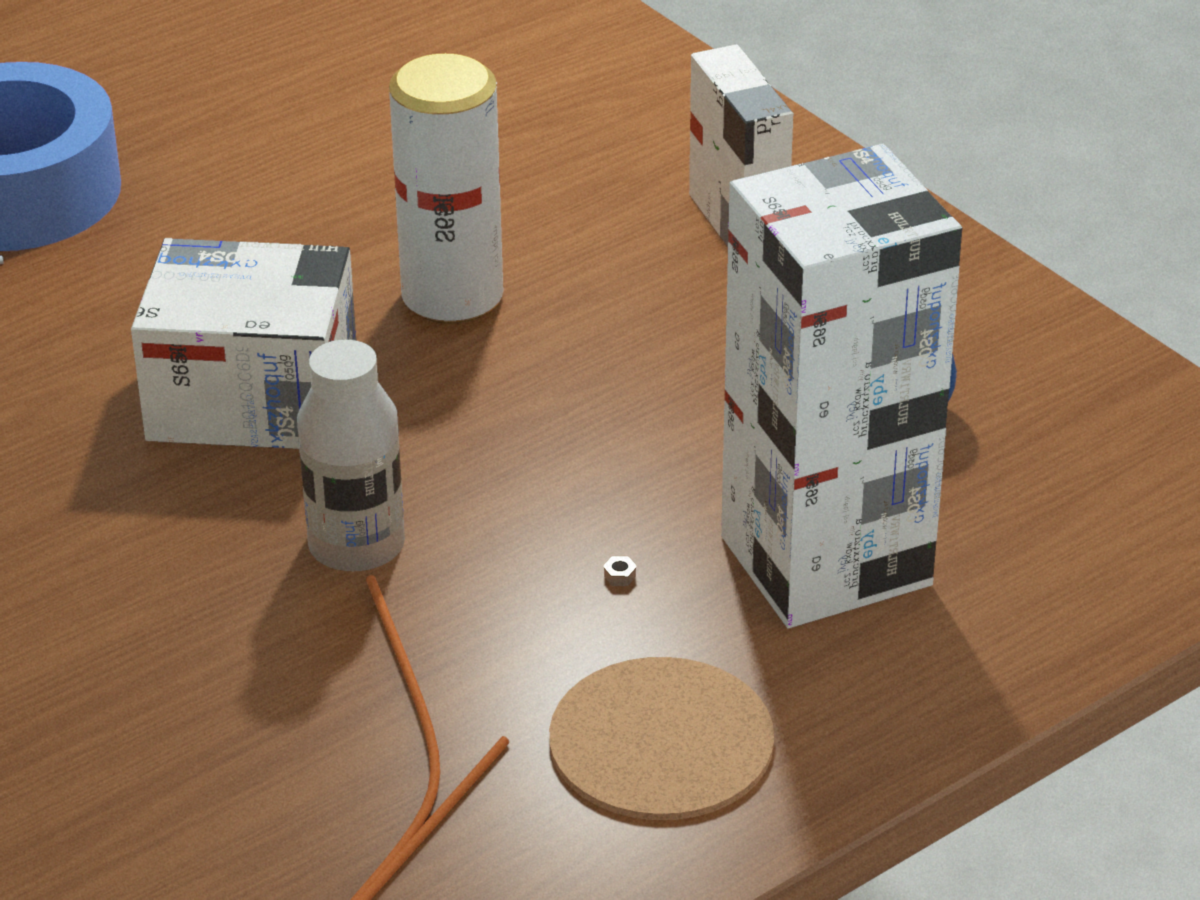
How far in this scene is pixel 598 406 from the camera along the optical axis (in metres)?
1.48

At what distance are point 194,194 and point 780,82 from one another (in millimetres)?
1437

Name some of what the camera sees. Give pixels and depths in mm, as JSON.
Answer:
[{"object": "bottle", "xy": [350, 460], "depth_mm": 1341}]

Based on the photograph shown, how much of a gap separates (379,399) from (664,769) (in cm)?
21.5

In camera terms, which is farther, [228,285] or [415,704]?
[228,285]

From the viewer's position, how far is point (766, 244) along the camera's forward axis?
4.116 feet

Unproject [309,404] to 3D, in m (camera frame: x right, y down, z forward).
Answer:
(-0.131, -0.021, 1.342)

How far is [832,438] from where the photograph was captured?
50.73 inches

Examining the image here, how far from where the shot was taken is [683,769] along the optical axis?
1273 millimetres

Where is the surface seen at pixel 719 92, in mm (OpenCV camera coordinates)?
(62, -185, 1543)

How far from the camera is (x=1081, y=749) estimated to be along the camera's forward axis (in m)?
1.32

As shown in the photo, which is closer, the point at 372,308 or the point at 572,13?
the point at 372,308

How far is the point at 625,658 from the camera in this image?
1334 millimetres

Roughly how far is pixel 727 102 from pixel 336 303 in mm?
242

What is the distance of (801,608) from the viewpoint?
1344 millimetres

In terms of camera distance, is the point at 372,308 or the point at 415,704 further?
the point at 372,308

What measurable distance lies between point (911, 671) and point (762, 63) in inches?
69.40

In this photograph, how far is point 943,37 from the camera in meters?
3.06
